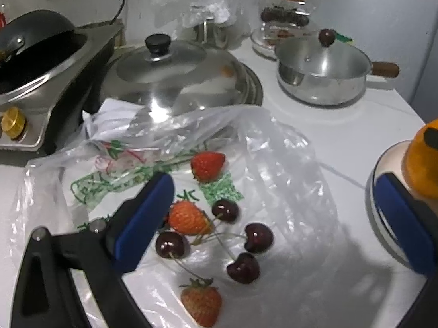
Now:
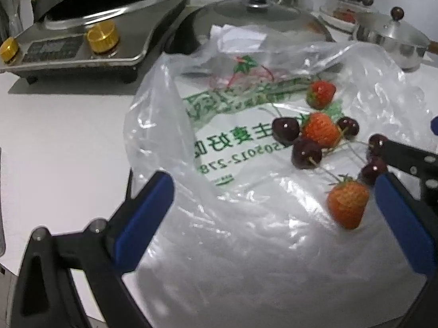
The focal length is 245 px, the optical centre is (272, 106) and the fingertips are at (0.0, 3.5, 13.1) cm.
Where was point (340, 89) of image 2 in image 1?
[232, 156]
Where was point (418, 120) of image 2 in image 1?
[310, 200]
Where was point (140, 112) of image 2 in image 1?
[15, 220]
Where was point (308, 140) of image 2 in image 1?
[173, 231]
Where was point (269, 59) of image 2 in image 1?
[137, 142]
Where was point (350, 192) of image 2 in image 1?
[192, 299]
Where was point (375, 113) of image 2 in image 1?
[266, 188]
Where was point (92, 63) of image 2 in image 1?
[10, 147]
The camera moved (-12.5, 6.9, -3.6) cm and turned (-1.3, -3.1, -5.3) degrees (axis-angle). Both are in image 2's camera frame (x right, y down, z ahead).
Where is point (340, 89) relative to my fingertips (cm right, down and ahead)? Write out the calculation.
Same point in image 1: (232, 156)
Lens distortion: small
With the camera's turn undone = (232, 156) rotated by (1.3, 3.1, 5.3) degrees = (241, 147)
Shift in x = 241 - 340 = -99 px
Pixels from centre = 241 - 272 = -31 px
Depth = (focal length × move right - pixels from centre × move ahead) / shift = (245 × (-12.5) - (-31) × (-3.6)) / (-99) = (-3062.5 - 111.6) / (-99) = -3174.1 / (-99) = 32.1 cm
Right of the camera ≈ 9.2 cm
Down from the camera ≈ -2.3 cm
From the fingertips = (right, down, depth) - fingertips = (9.2, -2.3, 32.1) - (0.0, 3.5, 13.1) = (9.2, -5.8, 19.0) cm
Between the fingers? no
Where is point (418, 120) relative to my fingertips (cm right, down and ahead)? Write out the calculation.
Same point in image 1: (310, 200)
Lens distortion: too large to triangulate
Estimated depth ≈ 23.1 cm
Right of the camera ≈ 15.8 cm
Down from the camera ≈ 1.5 cm
From the fingertips = (right, down, depth) - fingertips = (15.8, 1.5, 23.1) - (0.0, 3.5, 13.1) = (15.8, -2.0, 10.0) cm
Between the fingers? no
